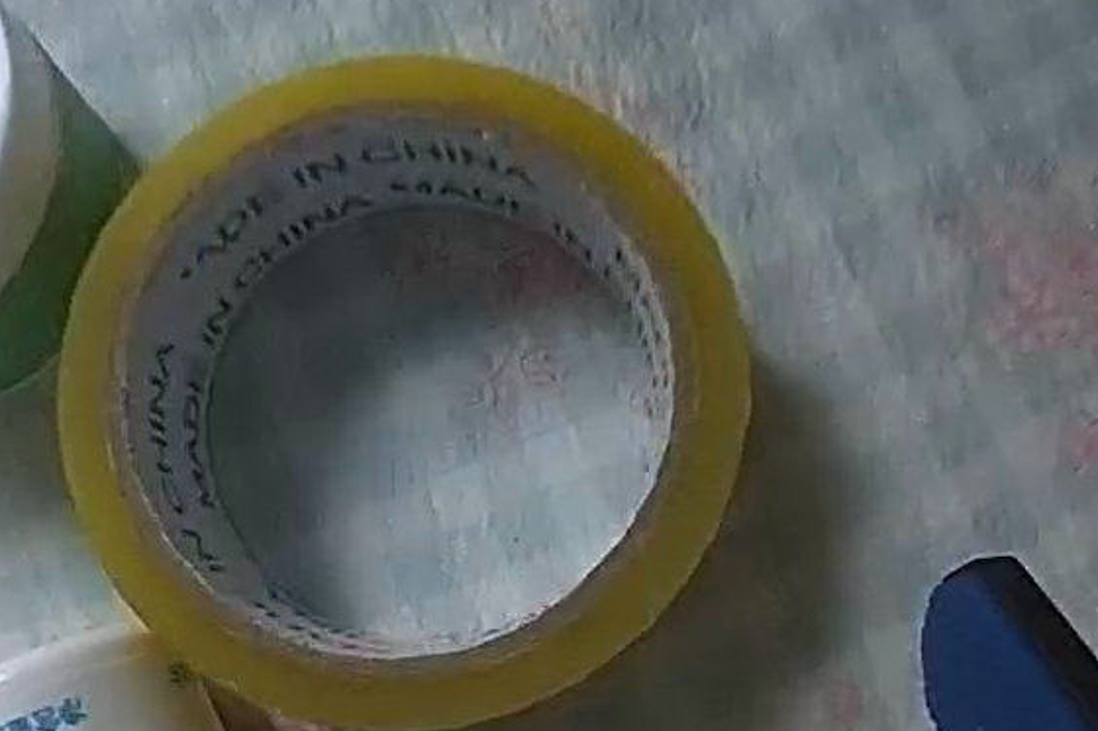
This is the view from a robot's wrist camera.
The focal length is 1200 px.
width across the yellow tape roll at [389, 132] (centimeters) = 9.7
